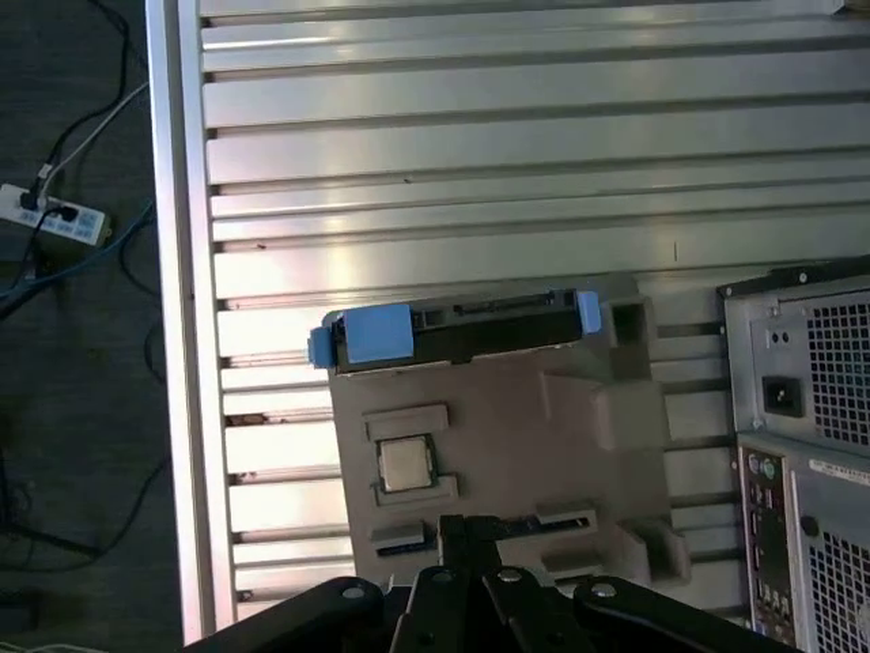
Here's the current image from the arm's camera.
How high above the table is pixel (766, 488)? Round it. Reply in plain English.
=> Measured up from the table, pixel (766, 488) is at 4 centimeters.
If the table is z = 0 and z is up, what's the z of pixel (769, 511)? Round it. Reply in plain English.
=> Relative to the table, the height of pixel (769, 511) is 4 centimeters.
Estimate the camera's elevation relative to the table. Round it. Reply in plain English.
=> The camera is 37 centimeters above the table.
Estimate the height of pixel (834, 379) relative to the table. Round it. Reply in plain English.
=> Measured up from the table, pixel (834, 379) is at 8 centimeters.
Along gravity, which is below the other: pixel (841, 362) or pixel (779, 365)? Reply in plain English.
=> Of pixel (841, 362) and pixel (779, 365), pixel (779, 365) is lower.
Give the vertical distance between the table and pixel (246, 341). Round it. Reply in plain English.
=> Pixel (246, 341) is 0 centimeters above the table.
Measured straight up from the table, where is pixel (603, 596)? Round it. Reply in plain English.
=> Relative to the table, the height of pixel (603, 596) is 27 centimeters.
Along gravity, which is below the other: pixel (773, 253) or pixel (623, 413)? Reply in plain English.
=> The one that's lower is pixel (773, 253).
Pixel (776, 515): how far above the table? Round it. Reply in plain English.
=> Pixel (776, 515) is 5 centimeters above the table.
